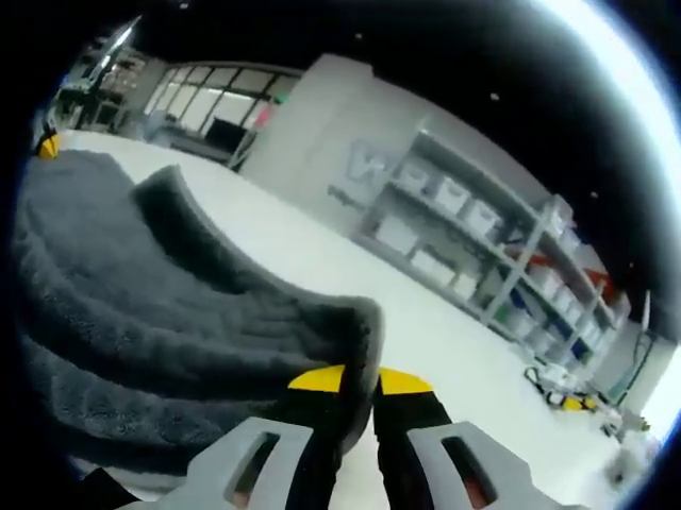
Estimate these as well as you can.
<question>I want the one farther from the camera, the point at column 287, row 87 or the point at column 422, row 183. Tell me briefly.</question>
<answer>The point at column 287, row 87.</answer>
<question>Checking: how far is the point at column 466, row 298 from my camera right now in m? Round it. Tell me briefly.</question>
<answer>The point at column 466, row 298 sits about 2.1 meters away.</answer>
<question>How do the point at column 337, row 183 and the point at column 494, row 338 compare, which is closer to the camera? Tell me briefly.</question>
<answer>The point at column 494, row 338 is closest.</answer>
<question>How far apart are the point at column 494, row 338 and the point at column 466, row 298 in real space, point to point in m? Round it. Tell me briefly.</question>
<answer>I'd say 1.6 meters.</answer>
<question>Order the point at column 495, row 435 and the point at column 535, row 284 by distance to the camera: which is closest? Tell me briefly.</question>
<answer>The point at column 495, row 435 is closest.</answer>
